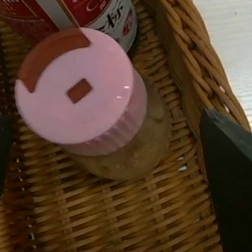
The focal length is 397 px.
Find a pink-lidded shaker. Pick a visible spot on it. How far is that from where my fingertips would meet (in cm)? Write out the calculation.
Where the fingertips would meet: pixel (104, 120), depth: about 14.9 cm
Pink-lidded shaker: pixel (81, 96), depth: about 15.0 cm
Ahead = object depth - fingertip depth = 15.0 - 14.9 = 0.1 cm
Right of the fingertips: about -0.9 cm
Down from the fingertips: about -0.9 cm
Straight-line distance = sqrt(ahead^2 + right^2 + down^2) = sqrt(0.1^2 + (-0.9)^2 + (-0.9)^2) = 1.3 cm
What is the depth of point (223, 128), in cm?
12.0
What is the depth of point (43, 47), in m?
0.160
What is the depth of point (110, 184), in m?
0.241
